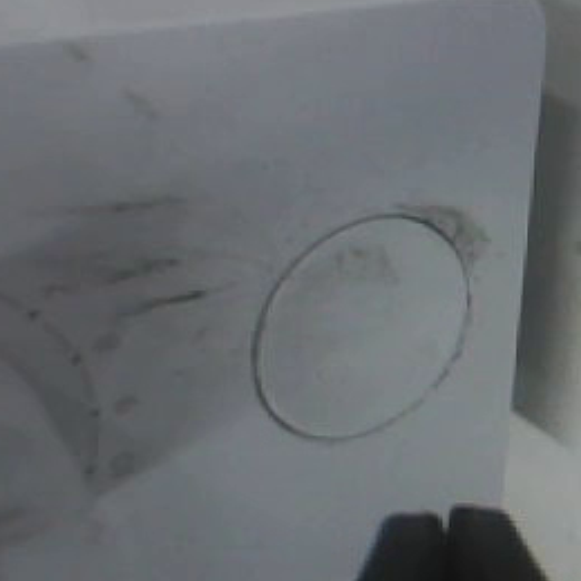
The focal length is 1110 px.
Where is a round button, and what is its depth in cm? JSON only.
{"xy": [365, 316], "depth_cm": 15.6}
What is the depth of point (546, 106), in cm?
18.5
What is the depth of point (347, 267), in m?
0.150
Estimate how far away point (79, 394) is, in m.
0.135
